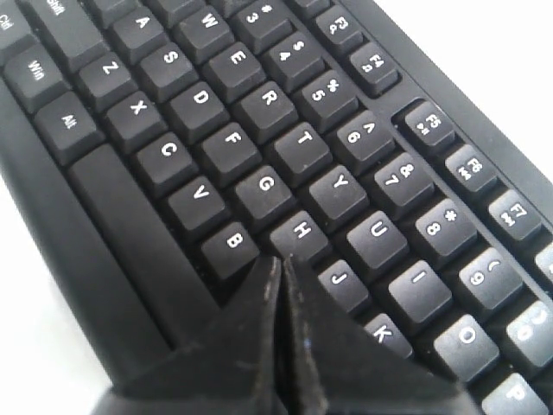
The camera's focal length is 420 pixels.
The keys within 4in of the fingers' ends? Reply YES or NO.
YES.
